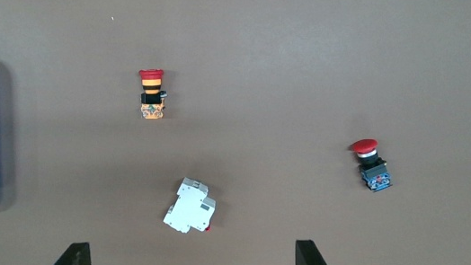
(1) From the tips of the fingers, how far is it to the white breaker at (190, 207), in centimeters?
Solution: 40.4 cm
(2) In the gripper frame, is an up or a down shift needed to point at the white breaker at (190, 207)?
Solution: down
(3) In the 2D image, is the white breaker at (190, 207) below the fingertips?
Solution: no
